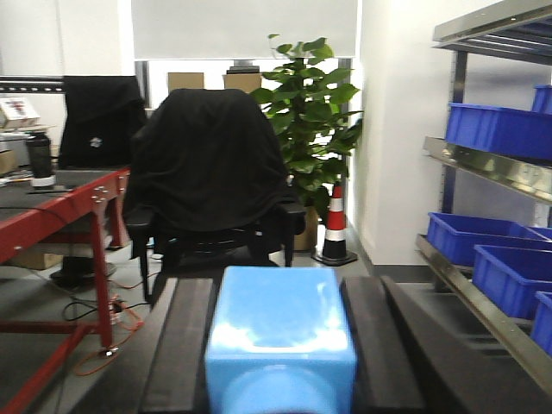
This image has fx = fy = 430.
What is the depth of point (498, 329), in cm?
149.2
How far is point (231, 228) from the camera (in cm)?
173.7
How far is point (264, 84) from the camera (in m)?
2.850
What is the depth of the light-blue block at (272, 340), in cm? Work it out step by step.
Real size ~ 2.8 cm
Opposite edges: (208, 340), (351, 340)
Size in pixels = 351 - 208 = 143 px
Distance = focal length * real size / size in pixels = 430 * 2.8 / 143 = 8.4 cm
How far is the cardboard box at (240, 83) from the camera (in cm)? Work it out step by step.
Real size ~ 23.6 cm
Opposite edges: (224, 83), (260, 83)
Size in pixels = 260 - 224 = 36 px
Distance = focal length * real size / size in pixels = 430 * 23.6 / 36 = 281.9 cm
